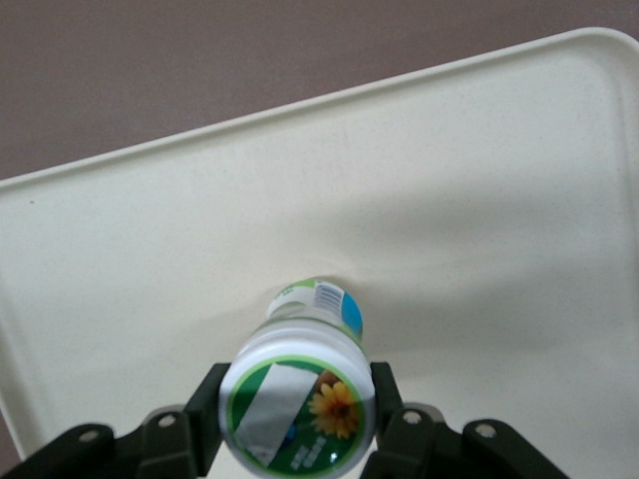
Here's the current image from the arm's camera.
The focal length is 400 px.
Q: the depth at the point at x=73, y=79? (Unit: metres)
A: Around 0.215 metres.
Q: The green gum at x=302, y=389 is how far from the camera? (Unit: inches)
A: Around 5.0 inches.
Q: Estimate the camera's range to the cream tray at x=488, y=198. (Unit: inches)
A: Around 8.2 inches.
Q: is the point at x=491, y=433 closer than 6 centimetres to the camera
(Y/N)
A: N.
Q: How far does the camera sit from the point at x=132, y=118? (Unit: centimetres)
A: Around 21.6 centimetres.
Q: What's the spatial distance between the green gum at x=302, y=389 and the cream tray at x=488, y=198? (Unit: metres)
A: Around 0.143 metres.
